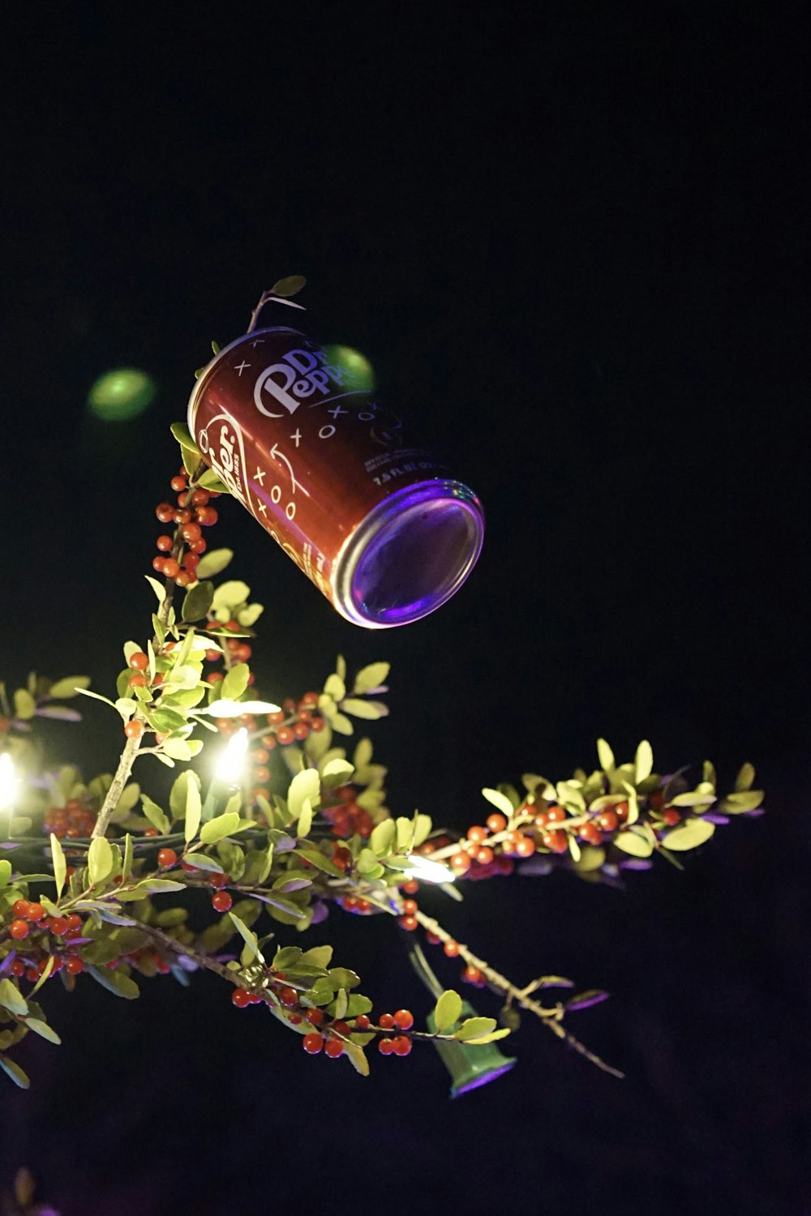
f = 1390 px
What is the depth value of the berry cluster at pixel [186, 530]?
Options: 60.3 centimetres | 118.4 centimetres | 84.5 centimetres | 43.1 centimetres
43.1 centimetres

Quick sanity check: the can bottom rim more than 20 centimetres out from the camera?
Options: No | Yes
Yes

how much further back is pixel [471, 242] compared to pixel [439, 581]
Options: 2.7 centimetres | 10.1 centimetres | 6.5 centimetres | 4.2 centimetres
10.1 centimetres

how far is it the berry cluster at pixel [186, 530] to the red aluminum can at pixel [335, 477]
Options: 10.8 centimetres | 2.6 centimetres | 5.3 centimetres
5.3 centimetres

